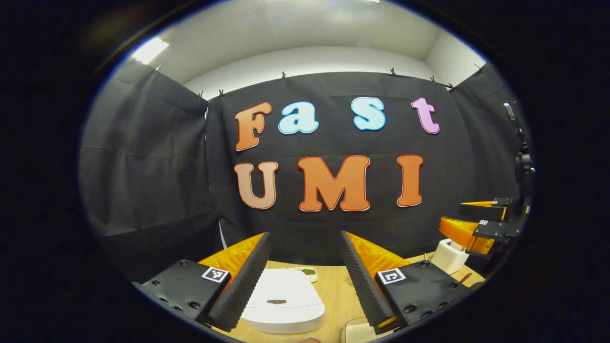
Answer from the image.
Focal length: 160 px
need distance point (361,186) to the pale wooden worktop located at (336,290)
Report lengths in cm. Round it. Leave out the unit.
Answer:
57
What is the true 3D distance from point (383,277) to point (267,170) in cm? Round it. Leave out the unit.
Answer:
83
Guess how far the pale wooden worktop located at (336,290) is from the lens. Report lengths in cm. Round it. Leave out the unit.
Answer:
48
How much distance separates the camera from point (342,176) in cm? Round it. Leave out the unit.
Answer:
71
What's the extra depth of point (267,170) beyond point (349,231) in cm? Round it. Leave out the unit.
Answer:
14
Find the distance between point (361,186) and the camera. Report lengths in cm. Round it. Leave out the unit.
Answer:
69
